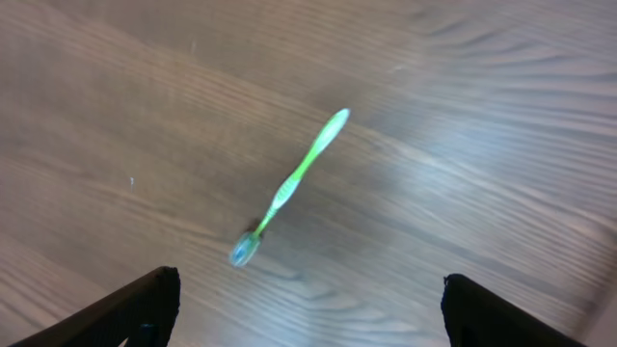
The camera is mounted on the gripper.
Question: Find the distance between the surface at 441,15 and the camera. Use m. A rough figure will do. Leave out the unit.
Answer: 0.28

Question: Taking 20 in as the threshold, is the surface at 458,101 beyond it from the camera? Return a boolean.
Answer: False

